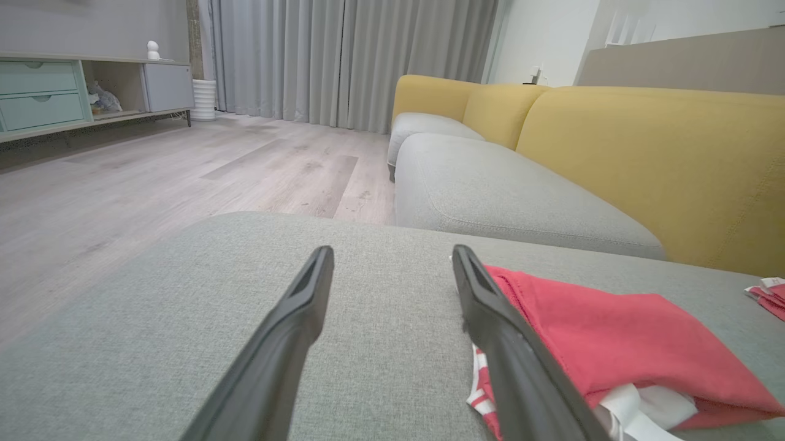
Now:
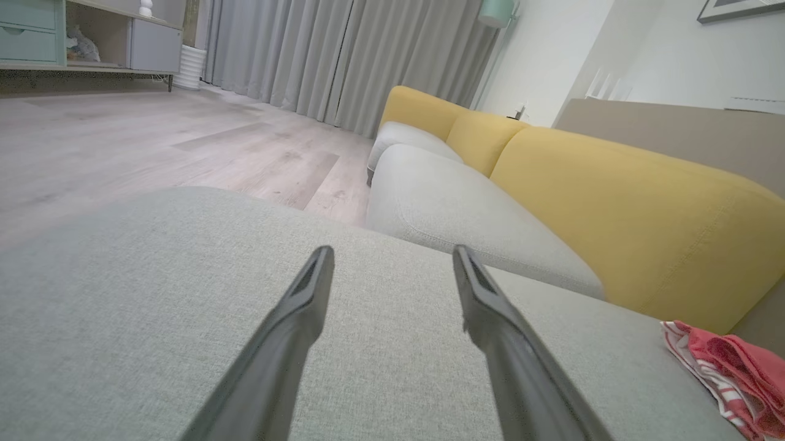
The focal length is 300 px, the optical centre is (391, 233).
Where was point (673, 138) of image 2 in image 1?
[714, 71]
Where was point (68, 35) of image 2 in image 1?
[90, 92]
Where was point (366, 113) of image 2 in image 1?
[377, 110]
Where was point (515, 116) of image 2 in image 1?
[531, 81]
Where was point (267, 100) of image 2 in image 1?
[280, 117]
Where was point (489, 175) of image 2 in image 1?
[515, 148]
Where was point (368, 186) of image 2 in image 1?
[391, 182]
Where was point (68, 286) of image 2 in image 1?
[125, 334]
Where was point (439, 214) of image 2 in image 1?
[472, 197]
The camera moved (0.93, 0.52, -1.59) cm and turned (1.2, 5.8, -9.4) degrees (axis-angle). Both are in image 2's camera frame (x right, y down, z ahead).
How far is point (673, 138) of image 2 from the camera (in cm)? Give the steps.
Same point in image 1: (714, 71)
Lens distortion: too large to triangulate
Depth by eye ≈ 101.9 cm
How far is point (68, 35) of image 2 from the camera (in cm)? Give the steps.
Same point in image 1: (90, 92)
Lens distortion: too large to triangulate
Depth by eye ≈ 160.8 cm
